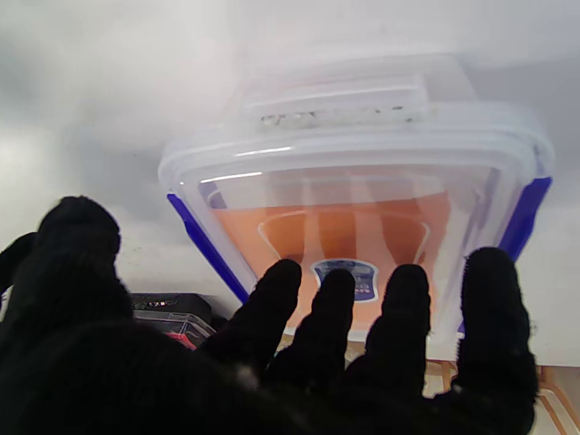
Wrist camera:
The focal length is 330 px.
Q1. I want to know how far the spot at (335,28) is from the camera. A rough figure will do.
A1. 6 inches.

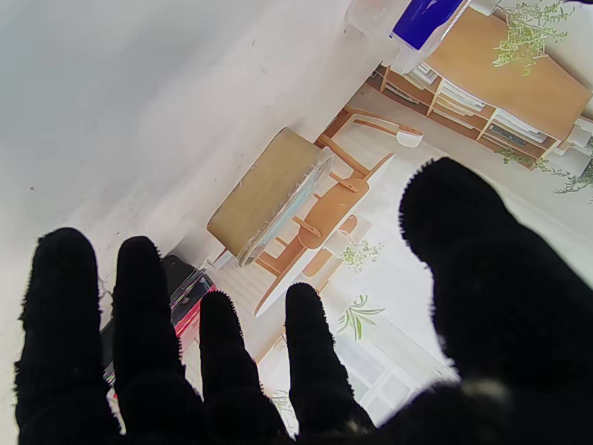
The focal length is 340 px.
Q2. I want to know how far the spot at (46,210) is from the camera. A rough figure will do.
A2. 5 inches.

